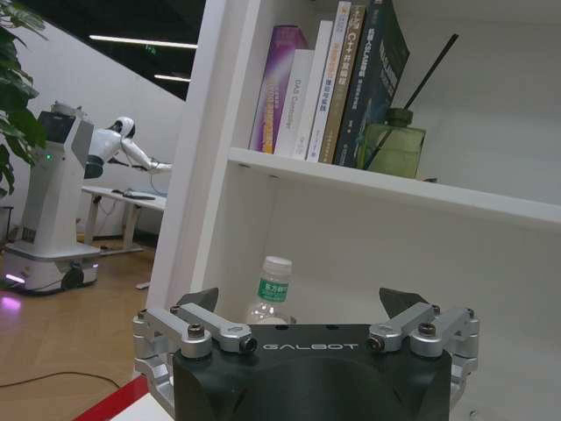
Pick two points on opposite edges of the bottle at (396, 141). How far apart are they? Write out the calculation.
True span ≈ 8.3 cm
Edge pixels: (366, 135), (420, 147)
Span in the image = √((420 - 366)² + (147 - 135)²) = 55 px
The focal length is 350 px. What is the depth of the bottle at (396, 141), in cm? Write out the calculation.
Depth = focal length · true span / span in the image = 350 · 8.3 / 55 = 52.8 cm
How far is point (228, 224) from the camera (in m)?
0.533
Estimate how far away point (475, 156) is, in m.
0.605
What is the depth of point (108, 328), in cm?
212.8
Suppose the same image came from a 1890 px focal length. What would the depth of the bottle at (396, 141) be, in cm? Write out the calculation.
Depth = focal length · true span / span in the image = 1890 · 8.3 / 55 = 285.2 cm
